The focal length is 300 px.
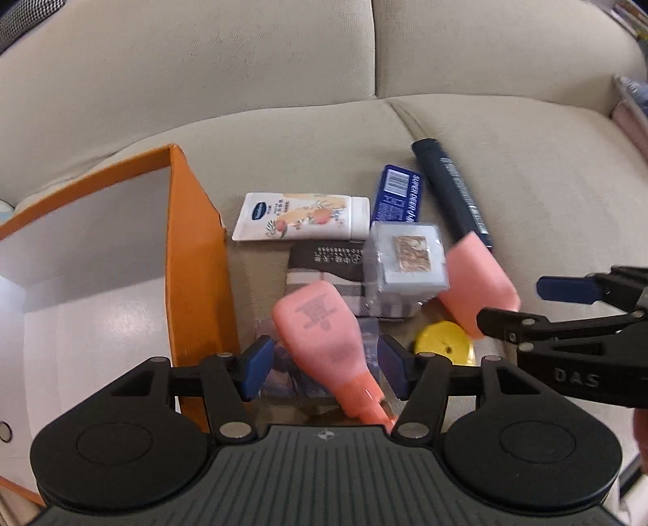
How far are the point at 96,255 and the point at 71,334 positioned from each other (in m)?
0.090

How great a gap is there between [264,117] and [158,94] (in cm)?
15.3

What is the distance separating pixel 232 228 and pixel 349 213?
116 mm

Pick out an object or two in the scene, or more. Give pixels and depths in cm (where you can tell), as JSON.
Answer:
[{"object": "orange box", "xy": [194, 258], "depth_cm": 16.9}, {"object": "pink bottle", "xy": [324, 324]}, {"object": "white tube", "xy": [301, 217], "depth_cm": 26.1}, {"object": "plaid packet", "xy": [340, 279]}]

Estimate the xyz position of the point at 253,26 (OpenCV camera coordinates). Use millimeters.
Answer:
(-89, -302, 275)

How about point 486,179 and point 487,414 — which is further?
point 486,179

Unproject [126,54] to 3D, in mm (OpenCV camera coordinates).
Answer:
(-257, -280, 249)

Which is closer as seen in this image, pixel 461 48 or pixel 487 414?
pixel 487 414

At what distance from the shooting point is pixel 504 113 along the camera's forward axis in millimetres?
358

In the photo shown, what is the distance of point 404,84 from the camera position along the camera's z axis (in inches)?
14.53

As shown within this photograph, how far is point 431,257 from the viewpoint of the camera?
0.616ft

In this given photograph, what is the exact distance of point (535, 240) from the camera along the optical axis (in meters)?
0.272

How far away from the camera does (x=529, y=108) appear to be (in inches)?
14.49

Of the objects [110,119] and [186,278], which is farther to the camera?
[110,119]

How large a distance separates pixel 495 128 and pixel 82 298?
534mm

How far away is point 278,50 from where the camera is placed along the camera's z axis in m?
0.307

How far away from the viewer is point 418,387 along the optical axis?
0.260 ft

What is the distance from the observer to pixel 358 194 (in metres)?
0.301
